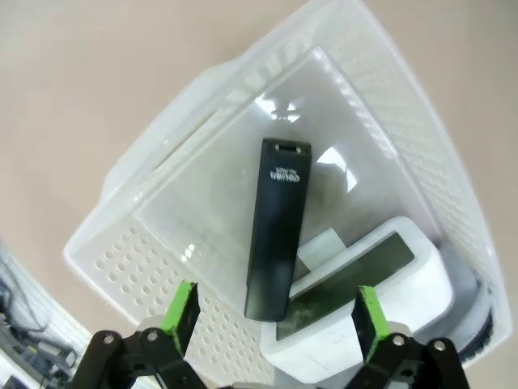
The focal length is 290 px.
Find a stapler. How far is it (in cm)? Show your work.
Pixel: (277, 227)
Edge pixels: (253, 228), (299, 233)
Apparent span = √((299 − 253)² + (233 − 228)²) = 46 px
Real span ≈ 2.9 cm
Depth = focal length × real span / apparent span = 290 × 2.9 / 46 = 18.3 cm
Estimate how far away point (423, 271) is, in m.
0.150
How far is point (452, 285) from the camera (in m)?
0.167
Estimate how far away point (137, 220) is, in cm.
22.8
